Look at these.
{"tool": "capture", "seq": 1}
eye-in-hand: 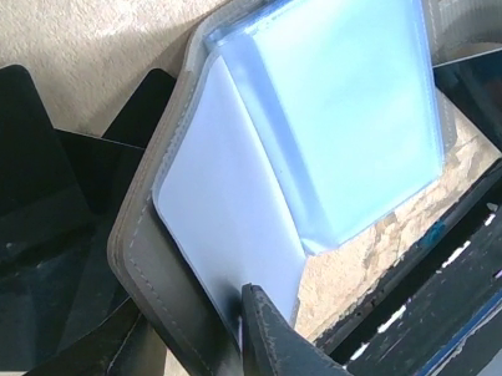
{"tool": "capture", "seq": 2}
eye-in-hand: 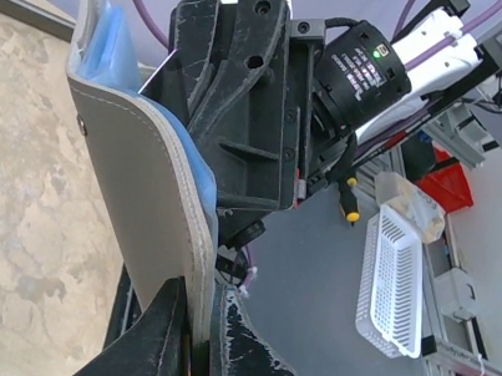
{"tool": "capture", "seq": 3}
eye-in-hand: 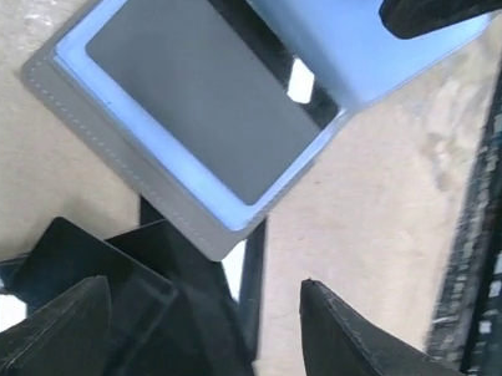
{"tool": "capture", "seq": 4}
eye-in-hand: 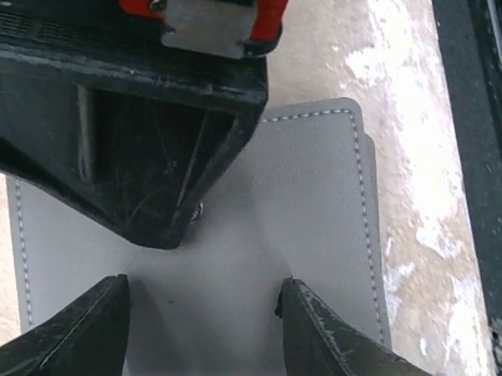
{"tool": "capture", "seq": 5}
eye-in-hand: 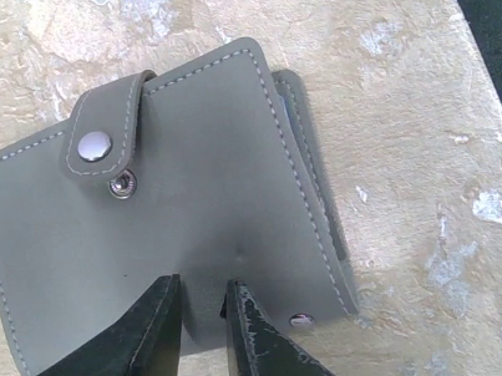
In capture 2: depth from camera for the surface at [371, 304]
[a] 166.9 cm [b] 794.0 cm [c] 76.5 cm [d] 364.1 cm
c

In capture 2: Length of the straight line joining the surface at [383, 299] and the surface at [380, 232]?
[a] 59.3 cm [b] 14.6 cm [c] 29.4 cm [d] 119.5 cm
b

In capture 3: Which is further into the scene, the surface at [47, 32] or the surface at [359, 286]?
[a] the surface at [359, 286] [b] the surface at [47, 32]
a

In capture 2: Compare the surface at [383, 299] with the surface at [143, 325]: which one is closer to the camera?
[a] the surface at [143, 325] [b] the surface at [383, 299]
a

